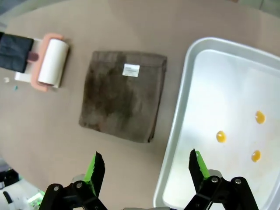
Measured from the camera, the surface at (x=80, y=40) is 34.7 cm away.
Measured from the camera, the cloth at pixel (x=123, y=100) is 30.6 cm away.
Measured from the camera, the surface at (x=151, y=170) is 29.8 cm away.
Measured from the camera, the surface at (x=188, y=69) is 26.2 cm away.
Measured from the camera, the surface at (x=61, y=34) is 36.5 cm away.
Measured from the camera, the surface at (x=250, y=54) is 23.8 cm away.
